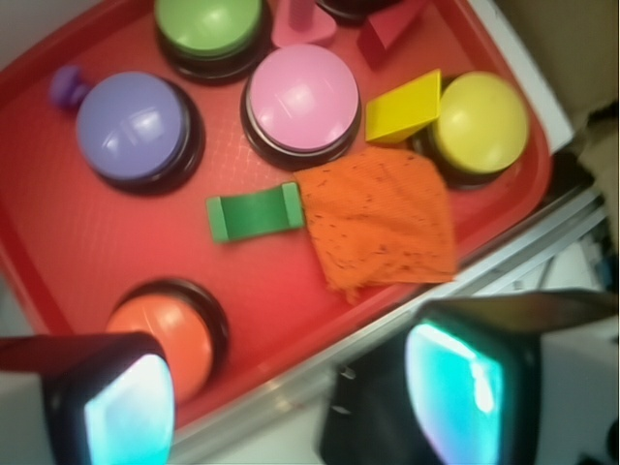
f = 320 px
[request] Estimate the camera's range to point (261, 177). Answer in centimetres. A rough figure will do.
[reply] Maybe 23 centimetres.
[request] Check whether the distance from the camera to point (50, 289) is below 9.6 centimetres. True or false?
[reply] false
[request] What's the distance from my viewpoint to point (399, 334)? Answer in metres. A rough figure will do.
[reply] It's 0.23 metres away.
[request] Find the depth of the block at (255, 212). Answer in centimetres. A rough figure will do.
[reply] Close to 22 centimetres.
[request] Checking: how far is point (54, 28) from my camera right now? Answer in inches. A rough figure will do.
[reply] Roughly 9 inches.
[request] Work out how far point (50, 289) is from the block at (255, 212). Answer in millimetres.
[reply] Around 161 millimetres, point to point.
